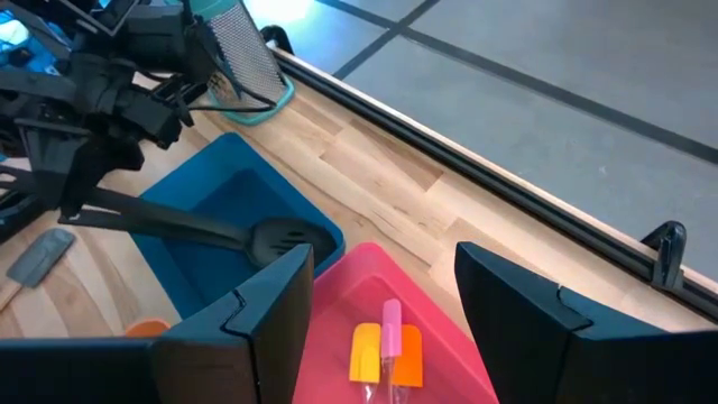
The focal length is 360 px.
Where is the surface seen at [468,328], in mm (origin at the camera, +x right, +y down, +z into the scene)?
(119, 139, 390)

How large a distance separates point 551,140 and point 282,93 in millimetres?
1294

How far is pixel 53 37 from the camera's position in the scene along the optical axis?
1.114 feet

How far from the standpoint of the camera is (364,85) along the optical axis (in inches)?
73.65

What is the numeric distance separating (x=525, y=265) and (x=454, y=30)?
6.272 feet

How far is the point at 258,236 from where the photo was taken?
45.0 centimetres

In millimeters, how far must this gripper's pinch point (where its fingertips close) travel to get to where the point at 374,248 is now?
281

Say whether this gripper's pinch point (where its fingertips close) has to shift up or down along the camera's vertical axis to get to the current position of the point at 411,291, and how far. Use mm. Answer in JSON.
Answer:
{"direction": "down", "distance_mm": 80}

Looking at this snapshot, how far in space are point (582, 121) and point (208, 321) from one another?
5.936 ft

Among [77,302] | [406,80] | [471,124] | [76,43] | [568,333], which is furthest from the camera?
[406,80]

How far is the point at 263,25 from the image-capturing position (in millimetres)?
2349

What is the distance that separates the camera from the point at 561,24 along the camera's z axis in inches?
74.71

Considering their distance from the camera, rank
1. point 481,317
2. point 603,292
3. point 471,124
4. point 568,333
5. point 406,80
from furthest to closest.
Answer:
point 406,80
point 471,124
point 603,292
point 481,317
point 568,333

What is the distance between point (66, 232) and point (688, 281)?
792mm

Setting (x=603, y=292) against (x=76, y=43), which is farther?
(x=603, y=292)

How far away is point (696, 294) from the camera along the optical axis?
1.177 feet

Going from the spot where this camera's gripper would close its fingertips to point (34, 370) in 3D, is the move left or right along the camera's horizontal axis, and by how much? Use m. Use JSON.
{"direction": "left", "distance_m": 0.041}

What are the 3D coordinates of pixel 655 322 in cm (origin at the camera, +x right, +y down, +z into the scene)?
(30.2, 12.6, 36.6)

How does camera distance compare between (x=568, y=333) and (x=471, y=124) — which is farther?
(x=471, y=124)

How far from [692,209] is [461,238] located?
1325mm

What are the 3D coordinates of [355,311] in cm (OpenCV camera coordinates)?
(-0.3, 13.0, 42.0)

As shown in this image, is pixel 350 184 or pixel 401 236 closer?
pixel 401 236

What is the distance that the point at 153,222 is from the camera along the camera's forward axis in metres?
0.409

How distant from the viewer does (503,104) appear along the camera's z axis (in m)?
1.660

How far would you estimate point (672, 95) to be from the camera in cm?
154.0

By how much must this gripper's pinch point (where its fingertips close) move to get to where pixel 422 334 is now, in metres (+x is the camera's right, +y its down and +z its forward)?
(0.060, 0.128, 0.283)

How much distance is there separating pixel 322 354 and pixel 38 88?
1.157ft
